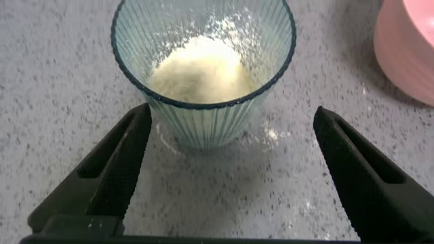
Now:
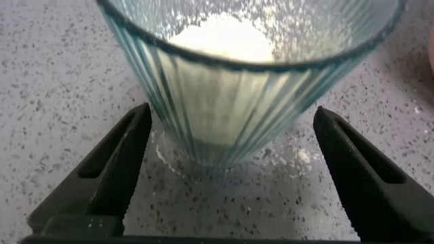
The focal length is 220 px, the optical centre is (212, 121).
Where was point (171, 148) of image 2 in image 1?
[172, 135]
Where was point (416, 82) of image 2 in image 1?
[366, 67]
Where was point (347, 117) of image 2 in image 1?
[308, 101]
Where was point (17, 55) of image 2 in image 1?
[43, 70]
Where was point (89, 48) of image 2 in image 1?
[98, 60]
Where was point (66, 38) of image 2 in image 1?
[78, 53]
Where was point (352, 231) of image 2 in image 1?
[307, 186]
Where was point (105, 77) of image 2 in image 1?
[115, 84]
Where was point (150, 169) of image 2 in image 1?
[159, 152]
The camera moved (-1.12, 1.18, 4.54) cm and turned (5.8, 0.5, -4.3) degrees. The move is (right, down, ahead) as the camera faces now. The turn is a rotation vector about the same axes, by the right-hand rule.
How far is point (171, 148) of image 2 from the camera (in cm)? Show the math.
Same point in image 1: (172, 135)
Lens distortion: small
Without the rotation = (172, 135) rotated by (-5.8, -0.5, 4.3) degrees = (168, 154)
Shift in y = 154 - 148 = 6 px, too small to triangulate
Depth ≈ 14.4 cm
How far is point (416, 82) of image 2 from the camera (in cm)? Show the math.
Same point in image 1: (366, 67)
Lens distortion: small
Without the rotation = (366, 67) rotated by (-5.8, -0.5, 4.3) degrees = (363, 102)
Shift in x = 363 - 416 = -53 px
Pixels from centre = 363 - 212 = 151 px
Depth = (focal length · move right - pixels from centre · move ahead) / shift = (220 · (-1.12) - 151 · 4.54) / (-53) = (-246.4 - 685.54) / (-53) = -931.94 / (-53) = 17.6 cm
